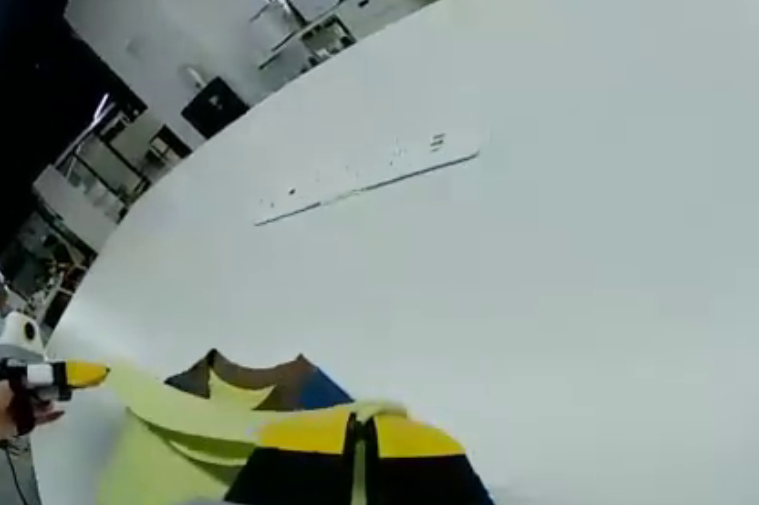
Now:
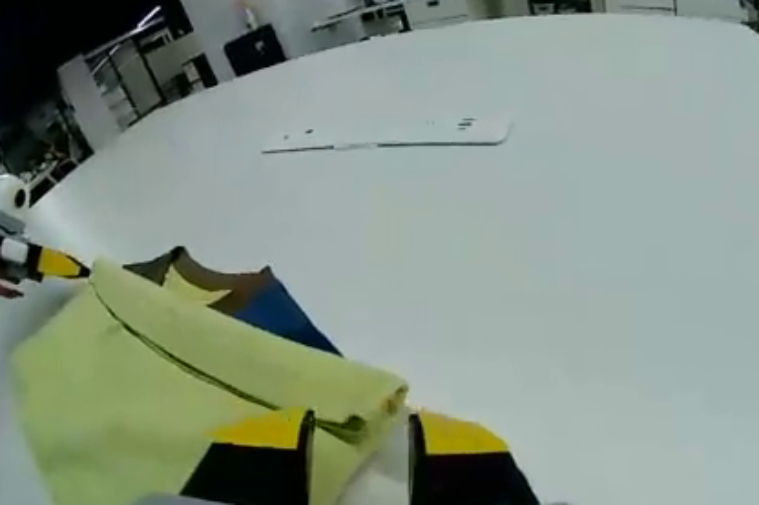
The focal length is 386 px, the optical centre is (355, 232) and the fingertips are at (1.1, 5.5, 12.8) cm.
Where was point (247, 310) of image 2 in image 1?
[296, 401]
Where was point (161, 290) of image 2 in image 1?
[209, 402]
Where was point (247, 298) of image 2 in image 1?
[292, 390]
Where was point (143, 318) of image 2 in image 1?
[200, 432]
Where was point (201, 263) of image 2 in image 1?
[238, 363]
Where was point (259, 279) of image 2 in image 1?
[298, 368]
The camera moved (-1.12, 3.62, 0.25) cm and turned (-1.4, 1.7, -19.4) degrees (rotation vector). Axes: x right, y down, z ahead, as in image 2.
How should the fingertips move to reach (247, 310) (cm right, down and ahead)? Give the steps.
Match in image 1: (296, 401)
Lens distortion: too large to triangulate
Depth ≈ 22.1 cm
Right of the camera ≈ -6.5 cm
Down from the camera ≈ 4.7 cm
From the fingertips = (right, down, depth) - fingertips = (-6.5, 4.7, 22.1) - (1.1, 5.5, 12.8) = (-7.6, -0.8, 9.3) cm
Would closing now pinch that exact spot? no
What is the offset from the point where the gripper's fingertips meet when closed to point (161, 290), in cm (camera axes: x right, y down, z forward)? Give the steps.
Match in image 1: (209, 402)
Lens distortion: too large to triangulate
Depth ≈ 25.2 cm
Right of the camera ≈ -14.0 cm
Down from the camera ≈ 4.2 cm
From the fingertips = (right, down, depth) - fingertips = (-14.0, 4.2, 25.2) - (1.1, 5.5, 12.8) = (-15.1, -1.3, 12.4) cm
Would closing now pinch that exact spot? no
